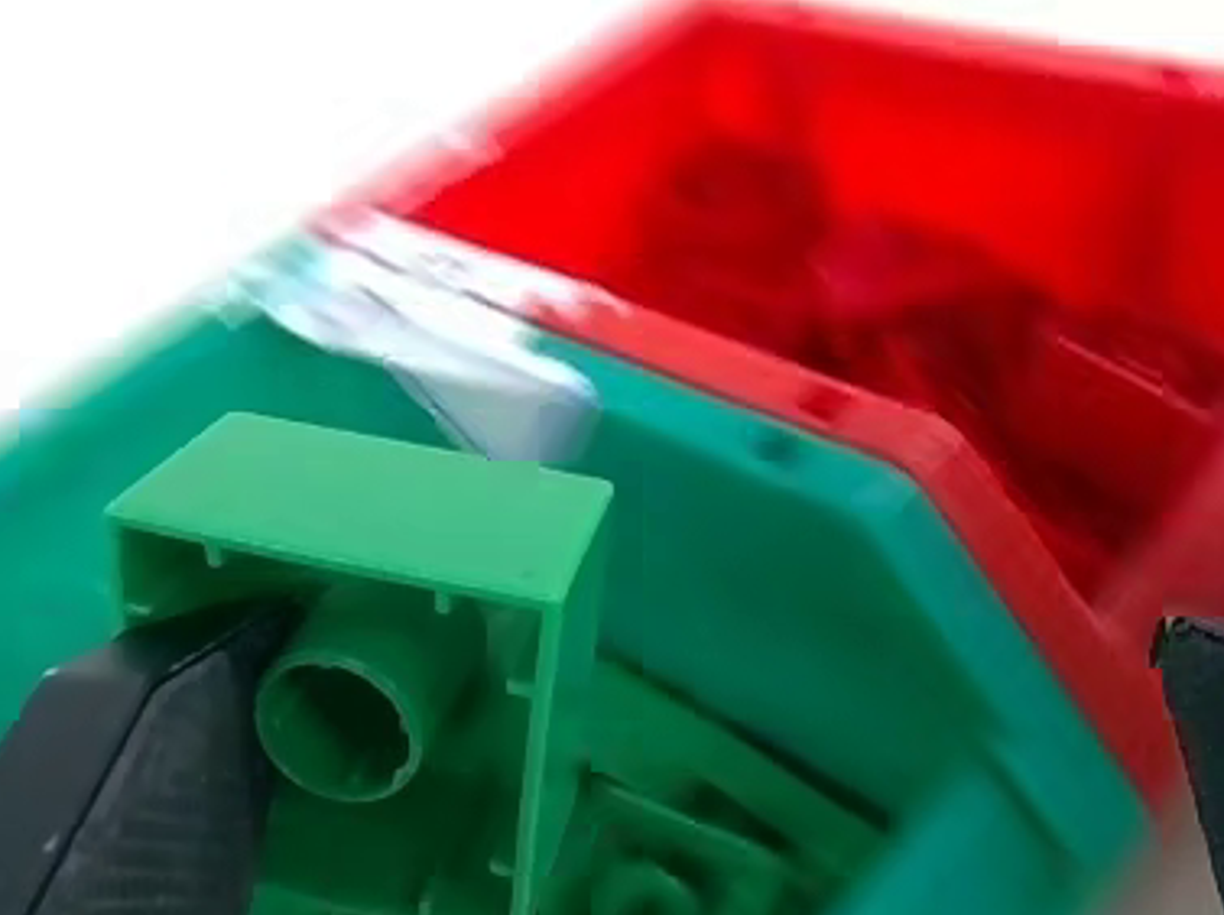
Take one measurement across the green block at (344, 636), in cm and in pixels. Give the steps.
True span ≈ 3.7 cm
Endpoints: (297, 894), (381, 441)
Span in the image = sqrt((381 - 297)^2 + (894 - 441)^2) = 461 px
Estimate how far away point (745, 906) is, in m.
0.178
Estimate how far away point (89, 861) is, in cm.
6.5
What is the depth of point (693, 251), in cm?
27.6
